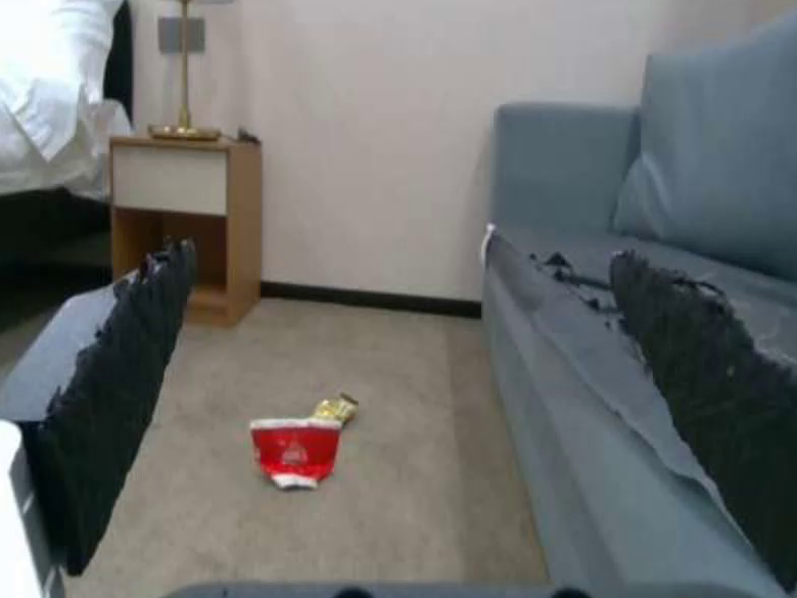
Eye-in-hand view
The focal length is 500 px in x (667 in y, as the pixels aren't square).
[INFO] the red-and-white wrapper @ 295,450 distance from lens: 93.1 centimetres
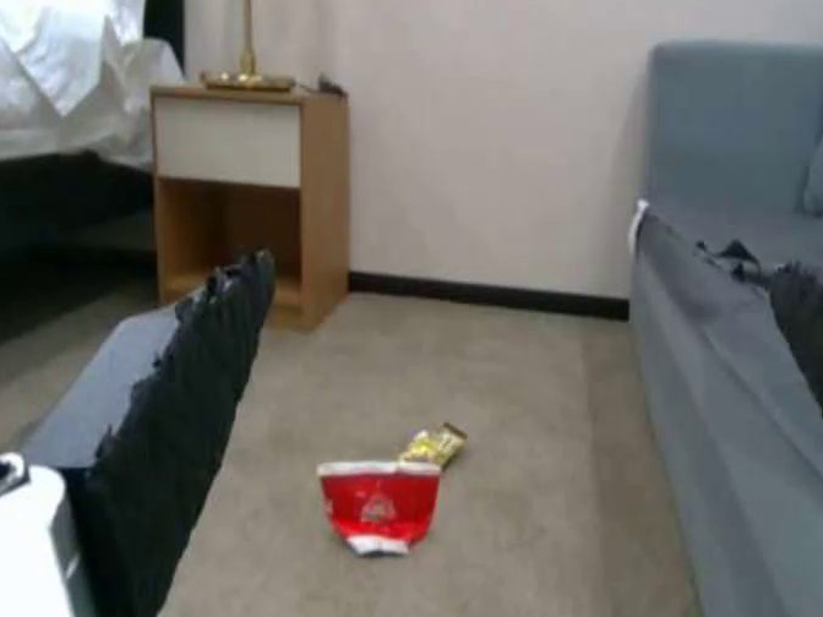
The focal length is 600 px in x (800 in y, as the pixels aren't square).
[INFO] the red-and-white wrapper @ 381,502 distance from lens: 83.4 centimetres
